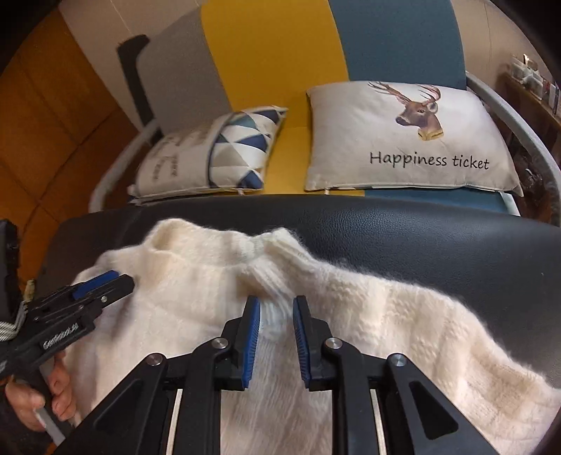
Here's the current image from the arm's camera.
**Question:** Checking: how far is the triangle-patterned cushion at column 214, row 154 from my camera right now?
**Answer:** Around 0.461 m.

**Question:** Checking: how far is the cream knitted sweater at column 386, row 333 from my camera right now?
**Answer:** Around 0.098 m.

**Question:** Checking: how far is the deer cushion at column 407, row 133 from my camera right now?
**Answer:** Around 0.318 m.

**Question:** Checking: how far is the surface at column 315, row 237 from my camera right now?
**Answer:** Around 0.159 m.

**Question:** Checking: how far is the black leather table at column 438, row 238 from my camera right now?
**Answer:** Around 0.125 m.

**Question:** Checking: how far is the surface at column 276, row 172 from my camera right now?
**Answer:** Around 0.494 m.

